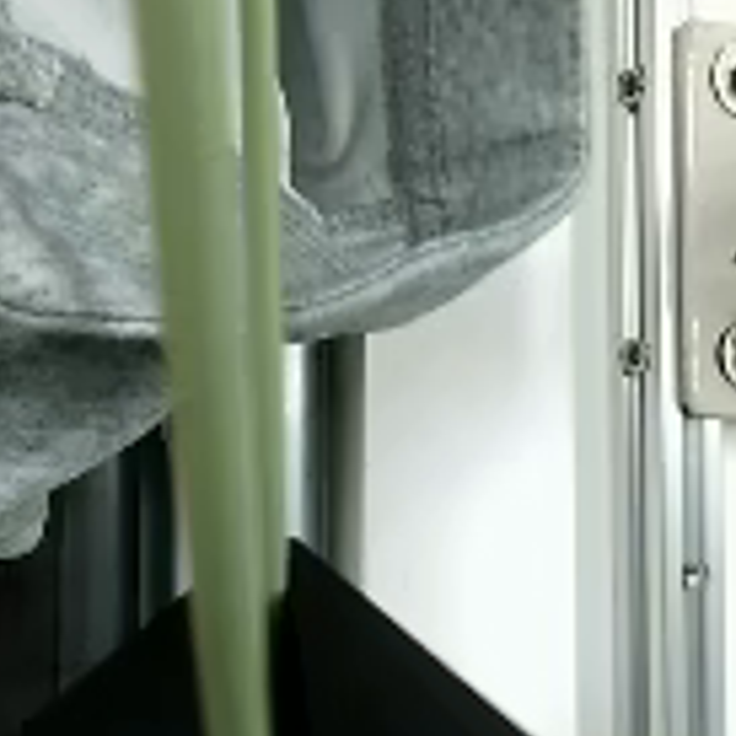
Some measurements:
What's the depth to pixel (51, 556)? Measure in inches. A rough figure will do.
roughly 11 in
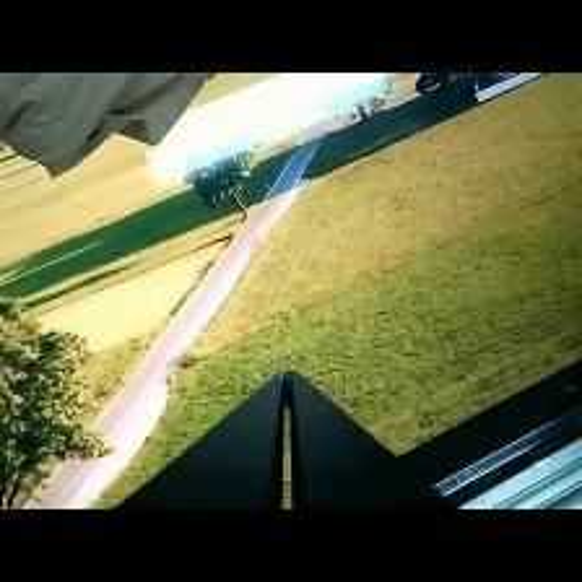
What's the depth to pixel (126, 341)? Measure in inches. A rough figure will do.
roughly 20 in
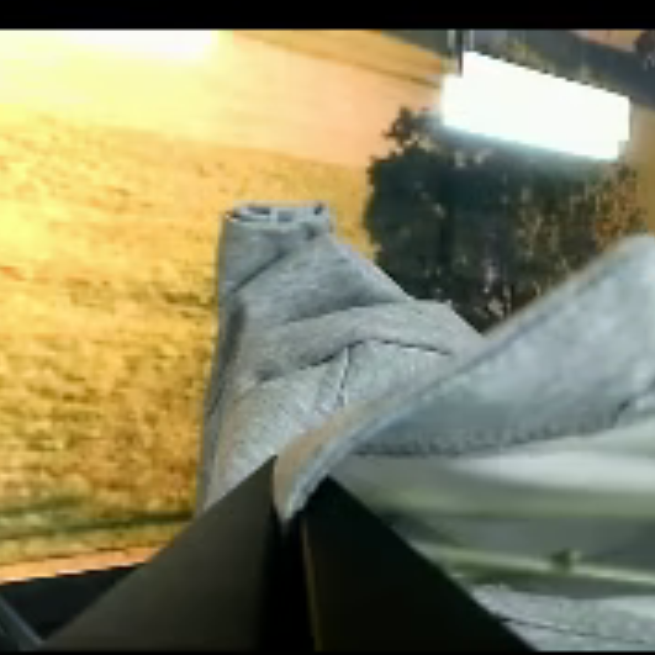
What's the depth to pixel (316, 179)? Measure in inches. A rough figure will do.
roughly 15 in
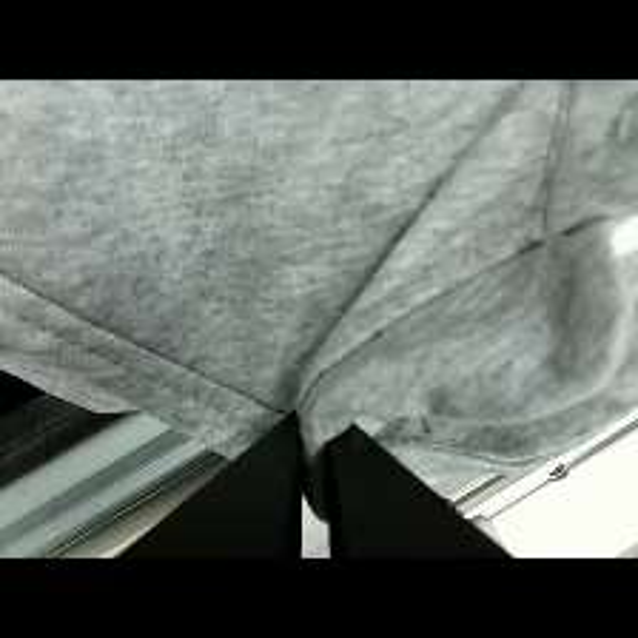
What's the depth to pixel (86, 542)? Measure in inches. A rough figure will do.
roughly 11 in
